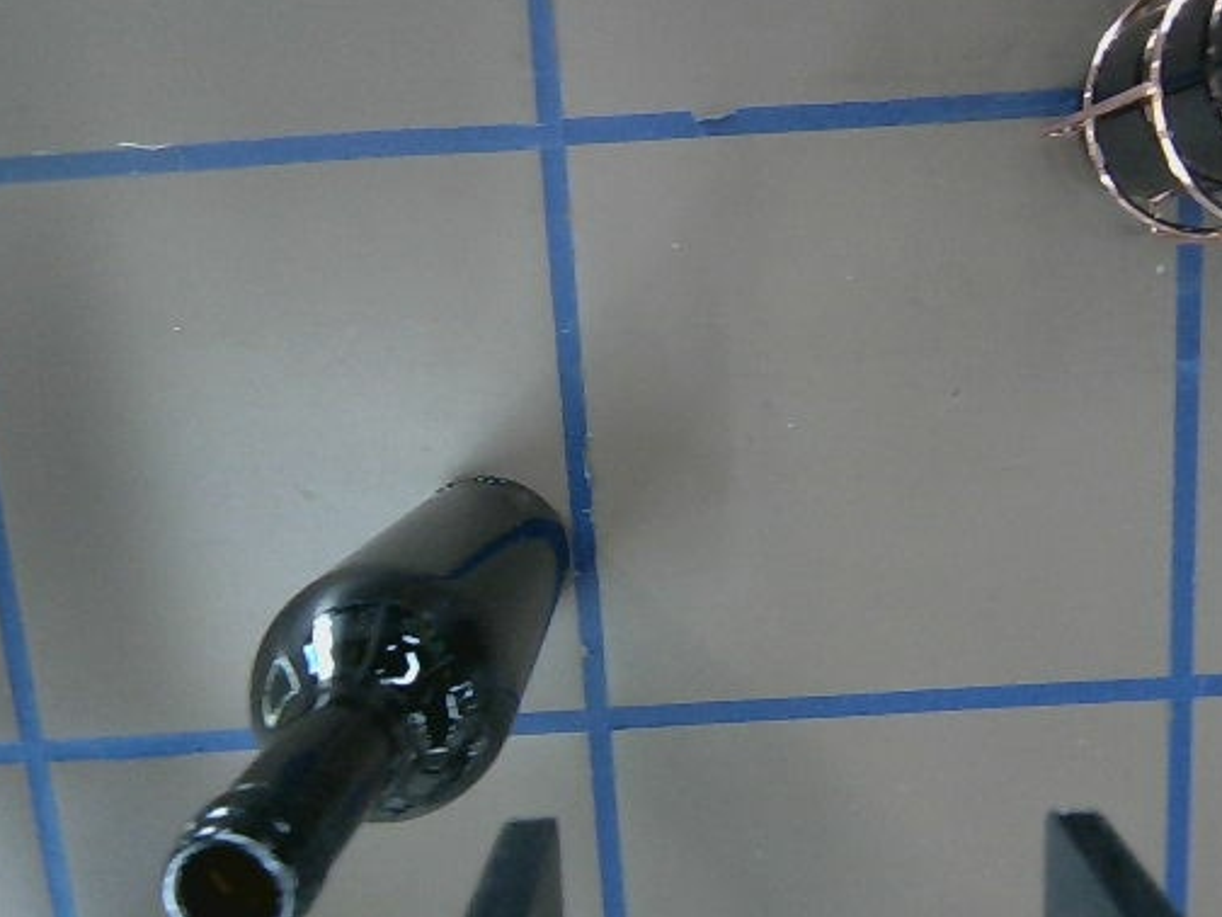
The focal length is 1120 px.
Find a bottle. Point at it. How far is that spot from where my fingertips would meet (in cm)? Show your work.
Where the fingertips would meet: at (800, 865), depth ≈ 16.0 cm
Bottle: at (389, 670), depth ≈ 28.7 cm
Forward = object depth − fingertip depth = 28.7 − 16.0 = 12.7 cm
Right of the fingertips ≈ -9.7 cm
Down from the fingertips ≈ -0.2 cm
Total distance = √(forward² + right² + down²) = √(12.7² + (-9.7)² + (-0.2)²) = 16.0 cm
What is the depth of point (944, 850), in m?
0.483
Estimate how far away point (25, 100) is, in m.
0.424
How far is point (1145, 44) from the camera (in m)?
0.341
